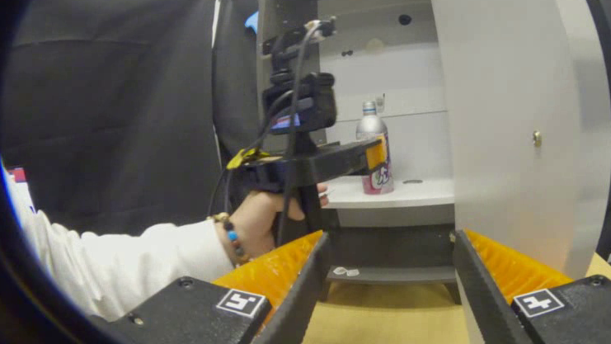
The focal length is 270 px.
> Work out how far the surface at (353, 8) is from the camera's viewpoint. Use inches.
24
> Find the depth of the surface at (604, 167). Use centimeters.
4
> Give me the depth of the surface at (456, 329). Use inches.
16
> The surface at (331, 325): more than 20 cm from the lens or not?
yes
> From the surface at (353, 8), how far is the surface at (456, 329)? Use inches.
38
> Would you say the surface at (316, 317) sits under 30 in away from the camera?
yes
